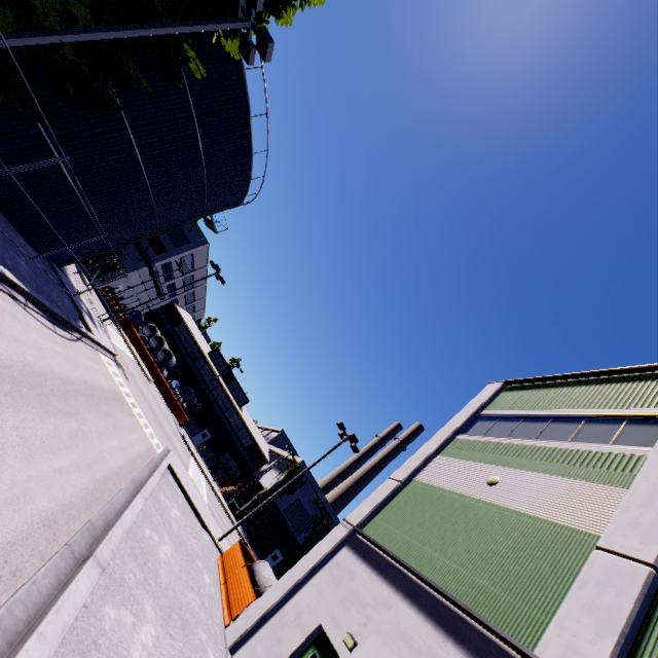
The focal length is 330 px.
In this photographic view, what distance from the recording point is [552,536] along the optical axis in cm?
759

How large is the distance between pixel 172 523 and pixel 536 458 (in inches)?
547

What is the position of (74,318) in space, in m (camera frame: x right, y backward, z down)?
(-13.41, -17.34, -0.57)

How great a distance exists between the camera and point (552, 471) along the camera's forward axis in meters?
9.40

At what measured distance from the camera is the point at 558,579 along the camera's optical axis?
21.8 feet

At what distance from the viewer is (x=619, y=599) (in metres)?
5.60

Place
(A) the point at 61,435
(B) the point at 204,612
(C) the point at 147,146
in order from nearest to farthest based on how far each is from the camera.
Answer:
(A) the point at 61,435, (B) the point at 204,612, (C) the point at 147,146

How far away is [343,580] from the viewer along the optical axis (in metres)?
10.0

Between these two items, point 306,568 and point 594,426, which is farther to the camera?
point 306,568

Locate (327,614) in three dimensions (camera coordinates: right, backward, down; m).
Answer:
(-0.04, -9.16, 7.95)

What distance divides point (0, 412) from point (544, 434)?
1450 cm

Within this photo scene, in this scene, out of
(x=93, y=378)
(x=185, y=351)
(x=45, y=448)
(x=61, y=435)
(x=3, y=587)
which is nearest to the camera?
(x=3, y=587)

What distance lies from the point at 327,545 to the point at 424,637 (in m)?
5.29

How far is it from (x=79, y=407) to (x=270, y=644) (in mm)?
8845

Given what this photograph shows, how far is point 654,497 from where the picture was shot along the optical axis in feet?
22.6

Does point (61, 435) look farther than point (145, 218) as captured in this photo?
No

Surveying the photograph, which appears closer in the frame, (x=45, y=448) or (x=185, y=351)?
(x=45, y=448)

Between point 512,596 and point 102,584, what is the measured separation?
26.8 ft

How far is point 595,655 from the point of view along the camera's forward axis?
5121 mm

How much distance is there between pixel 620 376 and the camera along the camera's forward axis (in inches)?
461

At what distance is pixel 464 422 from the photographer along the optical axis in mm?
14758

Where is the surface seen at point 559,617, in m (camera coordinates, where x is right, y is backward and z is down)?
(4.11, -5.85, 5.13)

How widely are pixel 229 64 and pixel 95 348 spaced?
51.9ft
